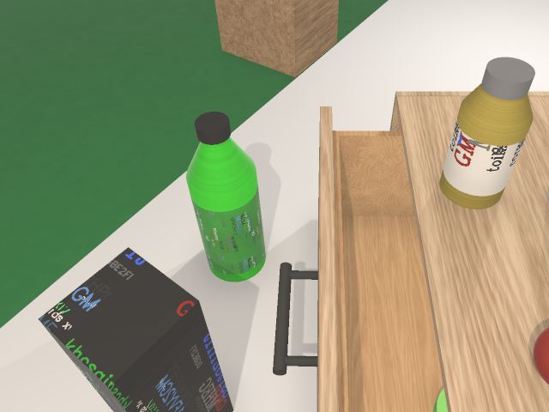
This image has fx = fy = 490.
When the bottle at (489, 135) and pixel (377, 172) are compared by distance to the camera, the closer is the bottle at (489, 135).
Comparing how far the box at (140, 340) and pixel (357, 200) are from the camera, the nearer is the box at (140, 340).
The 3D distance between pixel (377, 172) and the box at (140, 340) comes to 330mm.
The actual distance between the bottle at (489, 135) and pixel (201, 256) is close to 359mm.
Depth-wise, of pixel (303, 162) and pixel (99, 60), the nearer is pixel (303, 162).
